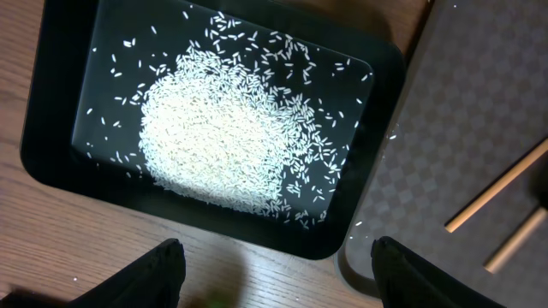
**Question:** What is the remaining forward travel for the fingers to reach the black tray at [56, 165]?
**Answer:** 13.9 cm

**Question:** need to line the fingers up with the black tray at [56, 165], which way, left or right?
**Answer:** Left

